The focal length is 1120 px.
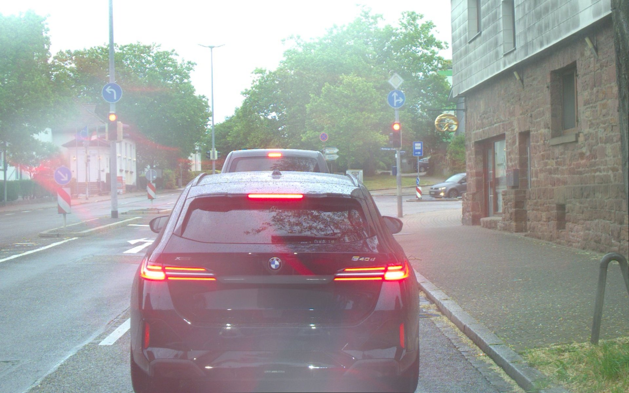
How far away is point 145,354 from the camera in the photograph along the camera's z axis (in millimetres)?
6600

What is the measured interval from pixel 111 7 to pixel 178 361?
2758 cm

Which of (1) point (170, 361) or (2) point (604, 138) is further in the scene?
(2) point (604, 138)

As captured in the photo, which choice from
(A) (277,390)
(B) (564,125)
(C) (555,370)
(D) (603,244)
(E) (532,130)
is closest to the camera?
(A) (277,390)

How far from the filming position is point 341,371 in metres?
6.61

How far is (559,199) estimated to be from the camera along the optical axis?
65.8 feet

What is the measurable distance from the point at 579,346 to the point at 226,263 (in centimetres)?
366

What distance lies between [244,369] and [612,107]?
12077 mm

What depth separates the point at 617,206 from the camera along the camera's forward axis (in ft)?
54.8

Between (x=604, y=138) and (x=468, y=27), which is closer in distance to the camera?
(x=604, y=138)

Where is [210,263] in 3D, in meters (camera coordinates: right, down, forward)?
(-0.60, 0.42, 6.67)

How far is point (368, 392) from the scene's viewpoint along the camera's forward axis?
663cm

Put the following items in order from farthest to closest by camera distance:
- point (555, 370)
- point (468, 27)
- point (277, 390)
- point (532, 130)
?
point (468, 27), point (532, 130), point (555, 370), point (277, 390)

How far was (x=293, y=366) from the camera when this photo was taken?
657 centimetres

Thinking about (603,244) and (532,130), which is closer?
(603,244)

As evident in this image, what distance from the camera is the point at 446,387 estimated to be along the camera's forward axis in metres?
6.61

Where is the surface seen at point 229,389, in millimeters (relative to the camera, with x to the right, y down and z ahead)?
(-486, 1143, 6556)

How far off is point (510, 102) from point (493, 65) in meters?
1.01

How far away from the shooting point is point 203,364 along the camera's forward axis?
6.57 meters

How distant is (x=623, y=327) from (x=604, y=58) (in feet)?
28.1

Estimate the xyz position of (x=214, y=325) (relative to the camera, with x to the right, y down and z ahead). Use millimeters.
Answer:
(-579, 775, 6601)

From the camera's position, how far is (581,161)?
19.0 m

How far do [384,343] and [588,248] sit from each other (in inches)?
488
